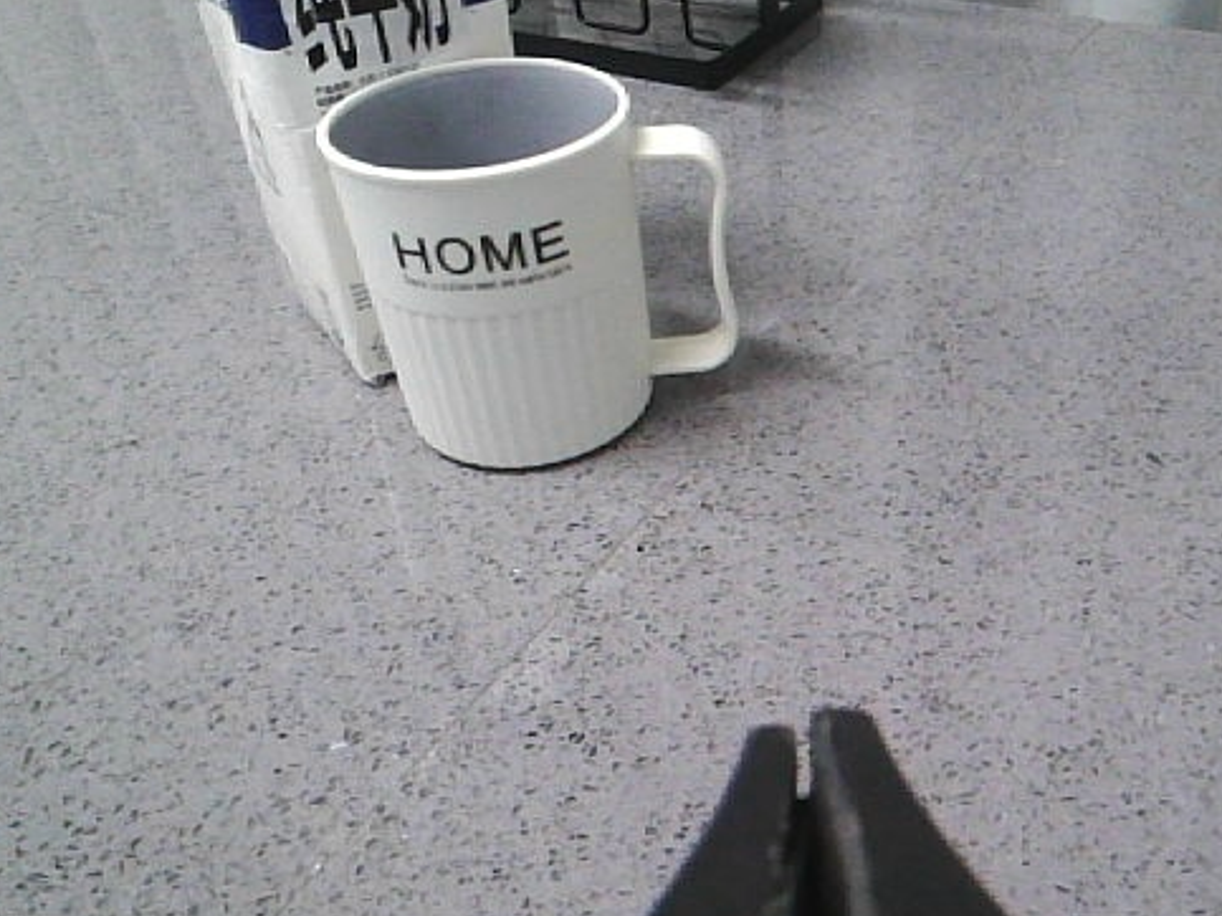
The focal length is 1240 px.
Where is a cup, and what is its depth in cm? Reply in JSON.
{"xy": [497, 261], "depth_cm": 31.7}
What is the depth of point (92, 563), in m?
0.336
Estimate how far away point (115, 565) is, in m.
0.335
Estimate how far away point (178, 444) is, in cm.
37.8
